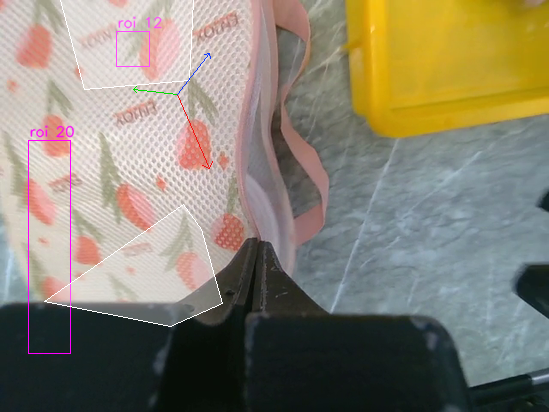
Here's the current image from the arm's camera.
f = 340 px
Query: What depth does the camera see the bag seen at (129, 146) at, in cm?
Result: 20.0 centimeters
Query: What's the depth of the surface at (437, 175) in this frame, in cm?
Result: 29.6 centimeters
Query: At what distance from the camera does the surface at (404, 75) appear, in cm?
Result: 26.4 centimeters
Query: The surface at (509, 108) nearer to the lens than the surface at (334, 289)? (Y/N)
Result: Y
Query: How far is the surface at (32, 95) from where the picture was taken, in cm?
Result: 20.8 centimeters
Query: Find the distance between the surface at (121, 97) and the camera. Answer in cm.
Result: 19.9 centimeters
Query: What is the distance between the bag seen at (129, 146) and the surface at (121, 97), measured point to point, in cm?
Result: 3.0 centimeters
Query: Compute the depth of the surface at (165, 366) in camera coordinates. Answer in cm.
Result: 3.4 centimeters
